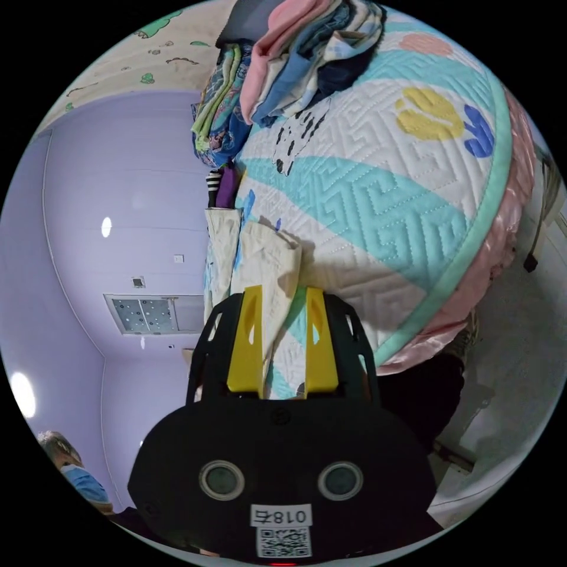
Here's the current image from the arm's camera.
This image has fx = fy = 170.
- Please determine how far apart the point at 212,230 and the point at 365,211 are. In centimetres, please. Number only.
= 64.1
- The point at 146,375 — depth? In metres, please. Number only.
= 2.221
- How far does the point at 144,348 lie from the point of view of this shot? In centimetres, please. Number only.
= 227.8
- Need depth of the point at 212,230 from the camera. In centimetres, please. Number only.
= 61.1
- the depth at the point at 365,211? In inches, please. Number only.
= 4.3
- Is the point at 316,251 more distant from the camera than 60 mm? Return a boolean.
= True
